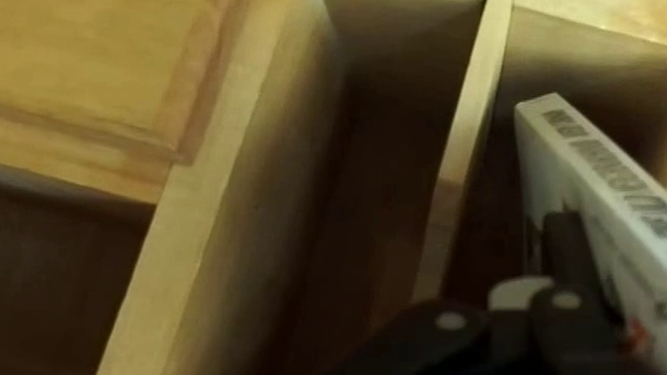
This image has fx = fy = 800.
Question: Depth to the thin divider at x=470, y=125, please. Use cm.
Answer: 23.7

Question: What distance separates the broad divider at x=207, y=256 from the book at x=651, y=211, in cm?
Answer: 13.9

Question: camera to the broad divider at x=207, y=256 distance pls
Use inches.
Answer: 9.5

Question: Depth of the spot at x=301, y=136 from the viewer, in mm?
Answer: 303

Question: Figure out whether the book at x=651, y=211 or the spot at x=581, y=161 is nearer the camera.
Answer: book at x=651, y=211

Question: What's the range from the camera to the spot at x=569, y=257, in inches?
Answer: 5.5

